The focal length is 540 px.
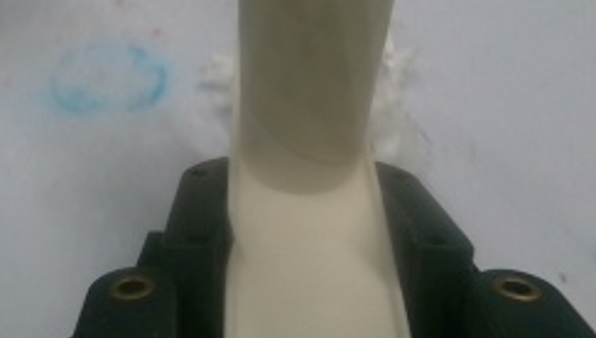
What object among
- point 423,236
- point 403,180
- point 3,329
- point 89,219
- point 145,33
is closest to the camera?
point 423,236

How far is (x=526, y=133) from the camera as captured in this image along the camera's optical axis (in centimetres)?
24.2

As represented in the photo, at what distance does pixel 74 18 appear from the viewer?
246mm

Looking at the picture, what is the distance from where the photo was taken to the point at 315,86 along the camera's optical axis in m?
0.088

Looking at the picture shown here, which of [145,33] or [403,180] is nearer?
[403,180]

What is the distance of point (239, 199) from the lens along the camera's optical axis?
95mm

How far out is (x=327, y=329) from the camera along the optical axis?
7.9 cm

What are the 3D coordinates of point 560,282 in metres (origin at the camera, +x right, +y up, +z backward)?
(0.093, -0.041, -0.197)

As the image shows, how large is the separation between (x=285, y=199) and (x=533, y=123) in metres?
0.186

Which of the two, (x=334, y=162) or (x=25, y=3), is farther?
(x=25, y=3)

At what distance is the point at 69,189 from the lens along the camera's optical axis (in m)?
0.189

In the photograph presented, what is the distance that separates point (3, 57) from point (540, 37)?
0.261 meters

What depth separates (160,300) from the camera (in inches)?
2.68

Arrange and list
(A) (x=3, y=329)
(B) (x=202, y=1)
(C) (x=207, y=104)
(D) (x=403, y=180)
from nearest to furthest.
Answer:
(D) (x=403, y=180)
(A) (x=3, y=329)
(C) (x=207, y=104)
(B) (x=202, y=1)

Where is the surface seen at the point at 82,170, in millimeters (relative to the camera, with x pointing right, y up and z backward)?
(-81, 0, -195)

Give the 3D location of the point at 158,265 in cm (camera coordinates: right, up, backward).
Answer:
(-2.1, -1.5, -7.9)

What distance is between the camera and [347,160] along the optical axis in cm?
10.2

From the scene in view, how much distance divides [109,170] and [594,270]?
0.184 m

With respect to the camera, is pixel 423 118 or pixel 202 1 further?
pixel 202 1

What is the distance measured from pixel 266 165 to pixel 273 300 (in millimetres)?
27

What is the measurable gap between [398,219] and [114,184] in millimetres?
133

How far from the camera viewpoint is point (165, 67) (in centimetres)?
23.4

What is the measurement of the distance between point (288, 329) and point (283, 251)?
14 mm
